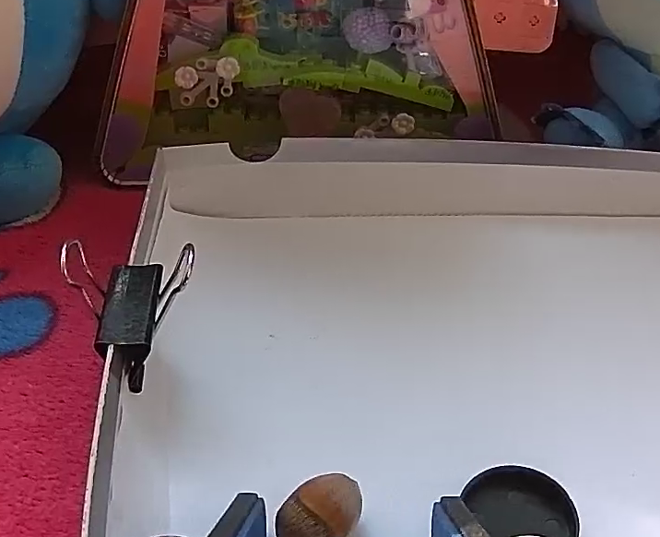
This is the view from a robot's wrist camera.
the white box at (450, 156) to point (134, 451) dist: 0.168 metres
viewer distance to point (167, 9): 0.270 metres
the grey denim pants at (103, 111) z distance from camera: Grey denim pants not found
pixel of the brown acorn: (318, 513)
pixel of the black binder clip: (132, 308)
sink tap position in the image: No sink tap visible
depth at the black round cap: 0.171 metres
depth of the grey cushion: Grey cushion not found
